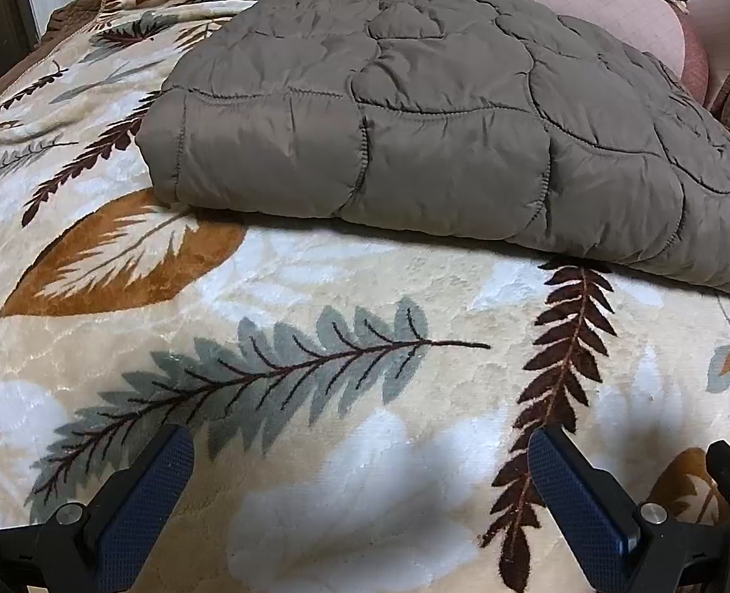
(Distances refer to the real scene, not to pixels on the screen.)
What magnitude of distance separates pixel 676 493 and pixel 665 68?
1.519 feet

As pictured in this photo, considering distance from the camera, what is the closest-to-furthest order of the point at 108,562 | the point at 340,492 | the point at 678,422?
the point at 108,562
the point at 340,492
the point at 678,422

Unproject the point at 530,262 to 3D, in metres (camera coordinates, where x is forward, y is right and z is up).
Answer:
(0.240, 0.105, 0.022)

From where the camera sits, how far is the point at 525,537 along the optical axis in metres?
0.141

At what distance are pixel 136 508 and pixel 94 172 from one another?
0.980ft

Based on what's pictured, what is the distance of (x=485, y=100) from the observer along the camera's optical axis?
17.9cm

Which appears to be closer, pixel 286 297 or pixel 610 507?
pixel 610 507

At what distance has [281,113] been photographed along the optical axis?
7.06 inches

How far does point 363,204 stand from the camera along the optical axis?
20.4cm

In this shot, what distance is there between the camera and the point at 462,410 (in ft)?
0.571

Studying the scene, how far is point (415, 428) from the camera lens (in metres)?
0.168

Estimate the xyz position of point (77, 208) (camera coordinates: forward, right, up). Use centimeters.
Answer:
(23.5, -21.2, 6.7)

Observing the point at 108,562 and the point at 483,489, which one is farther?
the point at 483,489

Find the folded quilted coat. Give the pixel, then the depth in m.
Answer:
[449, 136], 0.180 m

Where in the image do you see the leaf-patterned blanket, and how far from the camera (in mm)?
[300,281], 215 mm

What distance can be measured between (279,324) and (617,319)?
20.3 cm

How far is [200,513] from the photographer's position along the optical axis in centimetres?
13.9

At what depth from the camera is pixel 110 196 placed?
0.809ft

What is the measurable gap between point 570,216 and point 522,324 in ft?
0.217
